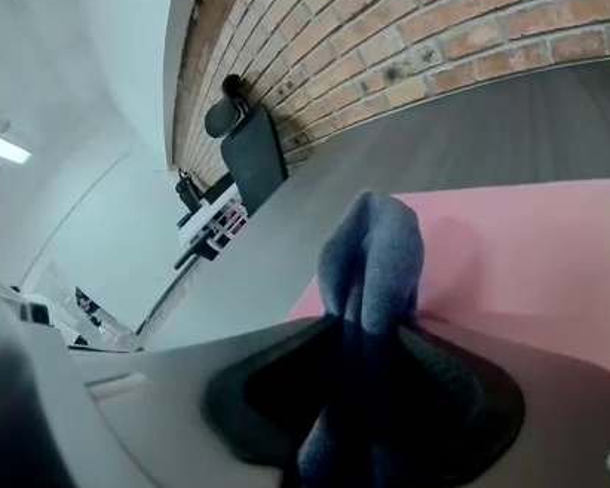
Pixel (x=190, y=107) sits 1.283 meters from the camera.
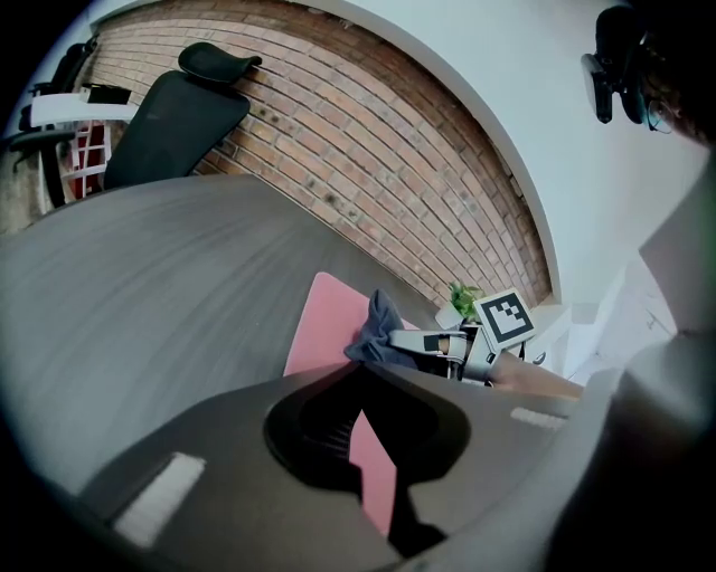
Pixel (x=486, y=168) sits 0.502 meters from the camera.
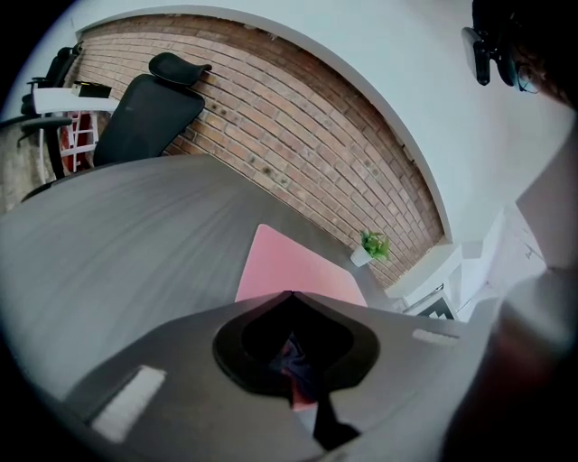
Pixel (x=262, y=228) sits 0.378 meters from the camera.
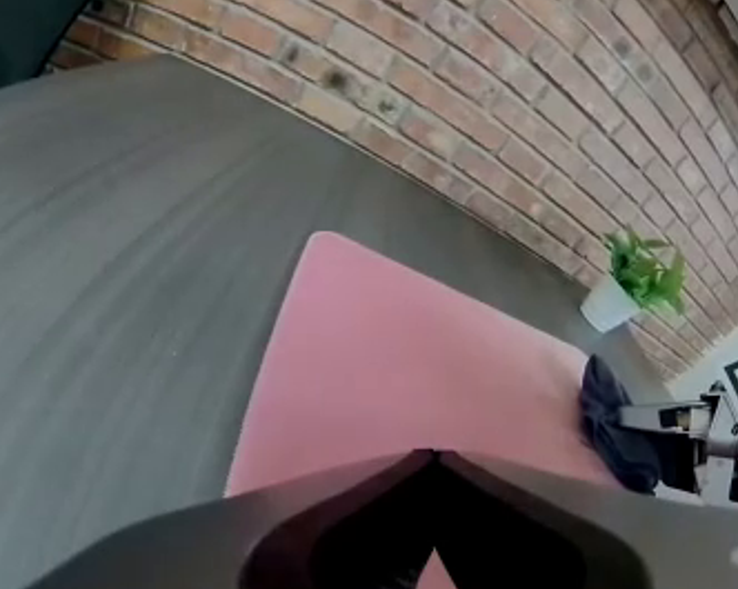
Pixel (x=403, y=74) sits 0.506 meters from the camera.
